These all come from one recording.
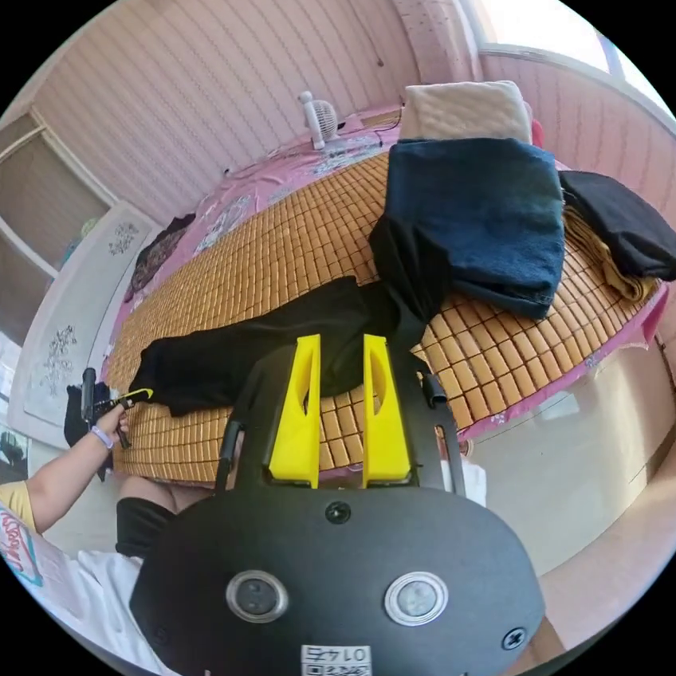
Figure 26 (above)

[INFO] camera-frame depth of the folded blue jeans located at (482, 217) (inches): 10.5
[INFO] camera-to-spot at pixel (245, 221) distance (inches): 29.4
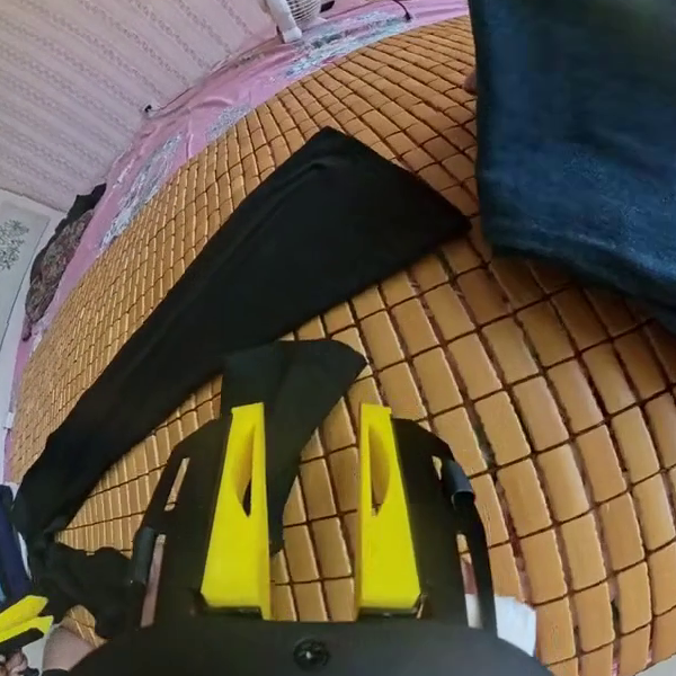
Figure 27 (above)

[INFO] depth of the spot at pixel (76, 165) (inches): 48.9
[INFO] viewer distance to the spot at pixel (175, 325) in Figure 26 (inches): 24.2
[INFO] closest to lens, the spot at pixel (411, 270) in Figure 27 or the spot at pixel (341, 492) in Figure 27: spot at pixel (341, 492) in Figure 27
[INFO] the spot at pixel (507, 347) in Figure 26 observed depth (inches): 10.0
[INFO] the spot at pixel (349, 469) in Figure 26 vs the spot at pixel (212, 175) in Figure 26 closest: spot at pixel (349, 469) in Figure 26
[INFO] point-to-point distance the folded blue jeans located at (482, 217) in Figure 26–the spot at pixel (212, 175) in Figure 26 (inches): 77.8
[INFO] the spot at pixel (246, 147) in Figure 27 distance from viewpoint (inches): 17.8
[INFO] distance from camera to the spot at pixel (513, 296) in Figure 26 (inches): 9.6
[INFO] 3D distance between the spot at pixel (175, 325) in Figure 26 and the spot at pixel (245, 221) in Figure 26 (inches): 18.1
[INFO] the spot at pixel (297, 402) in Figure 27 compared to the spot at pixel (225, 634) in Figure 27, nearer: spot at pixel (225, 634) in Figure 27
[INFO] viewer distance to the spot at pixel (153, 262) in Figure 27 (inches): 17.9
